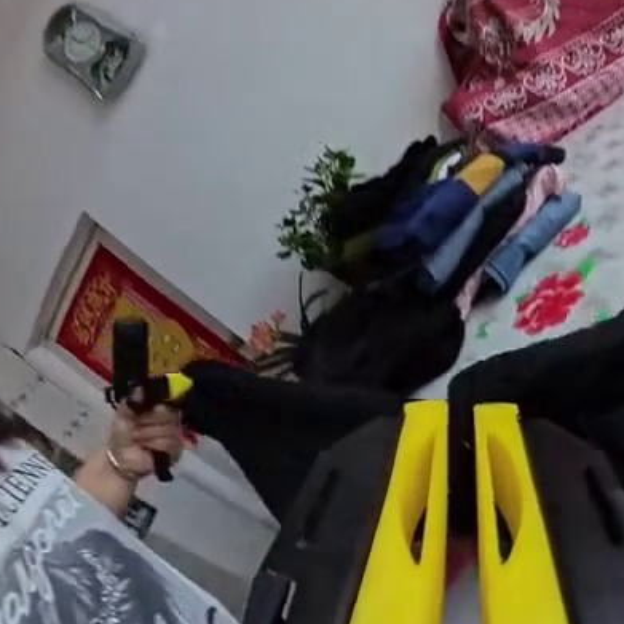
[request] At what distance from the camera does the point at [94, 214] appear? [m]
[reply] 1.801
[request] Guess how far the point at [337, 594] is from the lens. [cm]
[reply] 6.3
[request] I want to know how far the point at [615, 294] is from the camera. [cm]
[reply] 48.0
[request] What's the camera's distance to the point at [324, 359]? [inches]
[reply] 36.9
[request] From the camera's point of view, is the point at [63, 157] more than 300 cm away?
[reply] No
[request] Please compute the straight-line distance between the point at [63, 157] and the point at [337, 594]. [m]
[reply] 2.053
